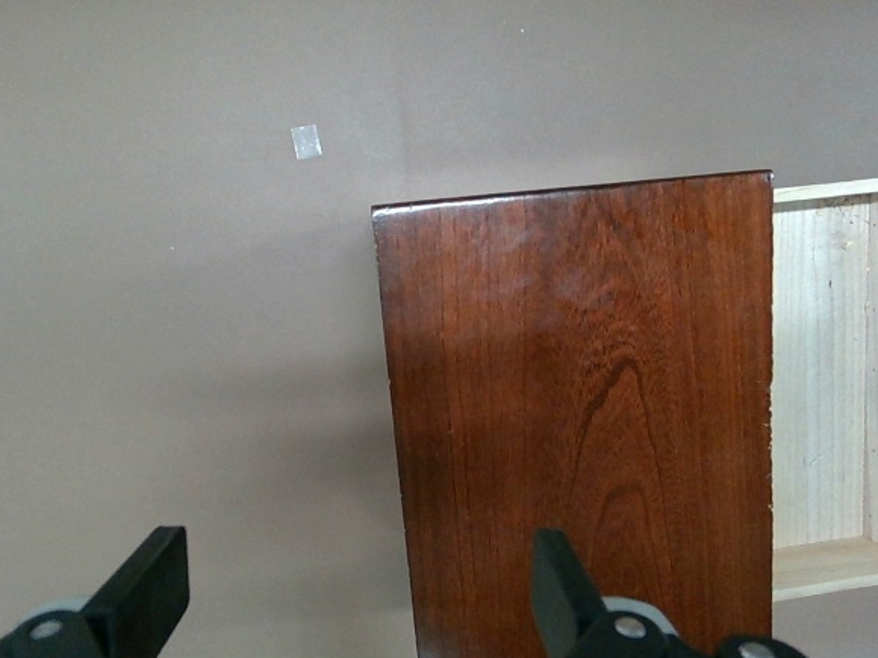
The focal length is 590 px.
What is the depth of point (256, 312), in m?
0.579
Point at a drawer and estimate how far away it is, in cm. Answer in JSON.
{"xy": [825, 375], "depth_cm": 48.8}
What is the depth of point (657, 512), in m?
0.399
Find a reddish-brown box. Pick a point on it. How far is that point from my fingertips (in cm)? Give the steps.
Where the fingertips would meet: at (361, 542), depth ≈ 16.4 cm
Reddish-brown box: at (575, 406), depth ≈ 38.6 cm
Forward = object depth − fingertip depth = 38.6 − 16.4 = 22.2 cm
Right of the fingertips ≈ 12.7 cm
Down from the fingertips ≈ -0.6 cm
Distance = √(forward² + right² + down²) = √(22.2² + 12.7² + (-0.6)²) = 25.6 cm
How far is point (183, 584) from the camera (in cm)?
14.9
